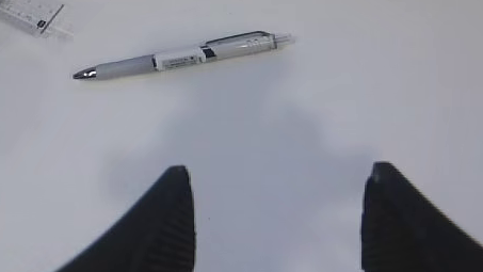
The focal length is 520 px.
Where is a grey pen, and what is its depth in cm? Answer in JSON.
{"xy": [255, 42], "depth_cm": 35.9}
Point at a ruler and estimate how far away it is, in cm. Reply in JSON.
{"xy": [28, 10], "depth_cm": 37.9}
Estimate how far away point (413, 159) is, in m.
0.337
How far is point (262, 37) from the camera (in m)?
0.361
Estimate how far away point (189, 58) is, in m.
0.357
